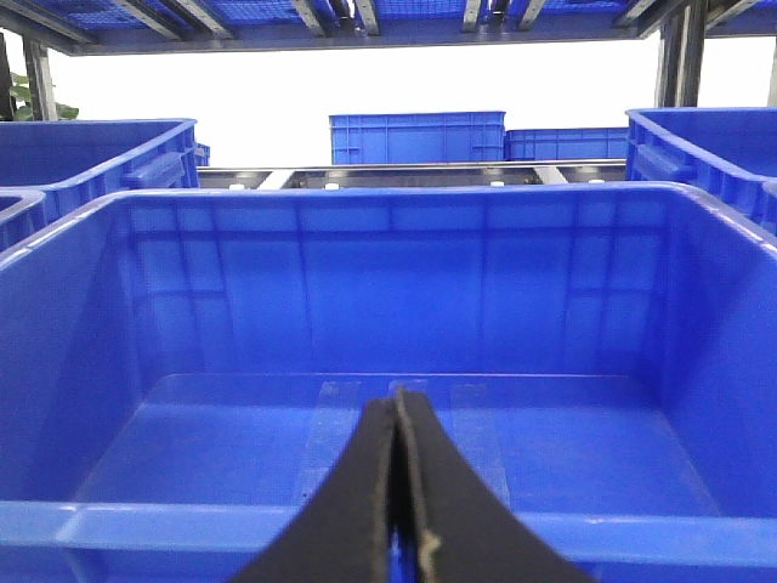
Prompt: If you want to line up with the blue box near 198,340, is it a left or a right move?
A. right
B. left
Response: B. left

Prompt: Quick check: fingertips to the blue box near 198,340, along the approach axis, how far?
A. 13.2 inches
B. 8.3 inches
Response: A. 13.2 inches

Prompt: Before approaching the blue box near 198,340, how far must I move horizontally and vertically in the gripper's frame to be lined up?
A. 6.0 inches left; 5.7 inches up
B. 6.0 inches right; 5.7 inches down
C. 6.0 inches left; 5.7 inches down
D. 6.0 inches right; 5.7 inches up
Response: C. 6.0 inches left; 5.7 inches down

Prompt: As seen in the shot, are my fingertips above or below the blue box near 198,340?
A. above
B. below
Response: B. below

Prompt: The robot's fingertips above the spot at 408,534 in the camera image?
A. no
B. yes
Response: B. yes

